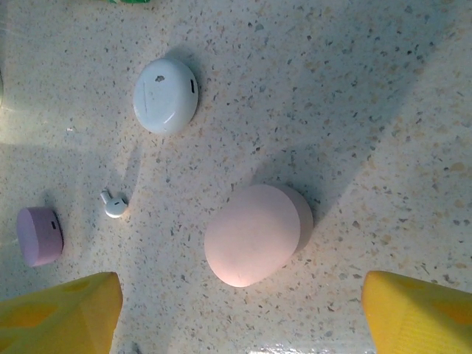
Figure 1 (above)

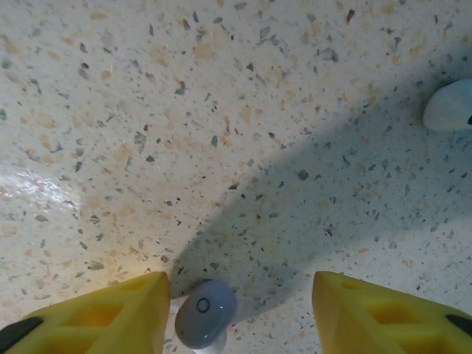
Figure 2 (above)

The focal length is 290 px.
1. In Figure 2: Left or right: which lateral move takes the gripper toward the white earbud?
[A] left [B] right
[B] right
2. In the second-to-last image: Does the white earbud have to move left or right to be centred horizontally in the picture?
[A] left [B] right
[B] right
